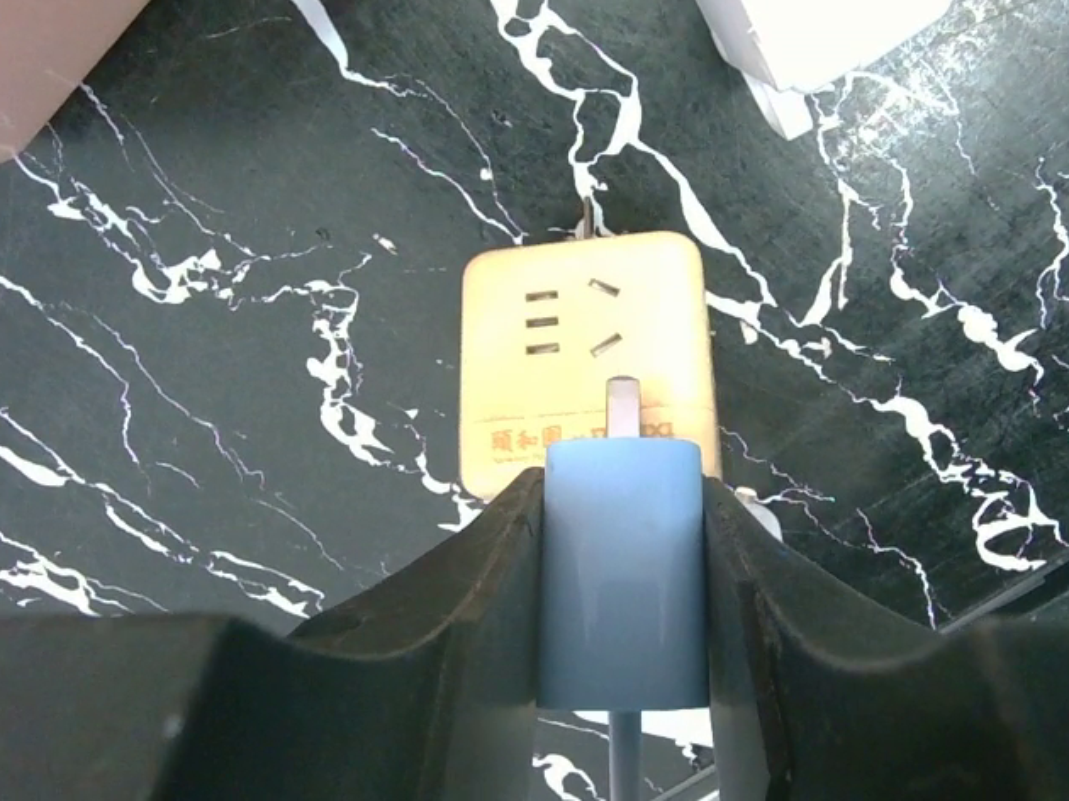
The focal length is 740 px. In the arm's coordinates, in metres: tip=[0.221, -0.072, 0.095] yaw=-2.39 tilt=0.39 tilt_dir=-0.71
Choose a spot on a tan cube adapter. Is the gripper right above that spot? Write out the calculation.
Tan cube adapter: pixel (584, 309)
Spot straight below the gripper: (621, 487)
Gap right in the image ~ -0.010 m
Gap up in the image ~ 0.027 m
Image right, in the arm's axes = (cos(yaw), sin(yaw)) = (cos(-2.39), sin(-2.39)) = (-0.731, -0.683)
Image up, in the arm's axes = (-sin(yaw), cos(yaw)) = (0.683, -0.731)
Move = gap right * image right + gap up * image up = -0.010 * (-0.731, -0.683) + 0.027 * (0.683, -0.731) = (0.026, -0.013) m
New position = tip + move = (0.221, -0.072) + (0.026, -0.013) = (0.247, -0.085) m
Length of the move = sqrt(0.026**2 + (-0.013)**2) = 0.029 m
Lined up (within 0.02 m)? 0.029 >= 0.02, so no
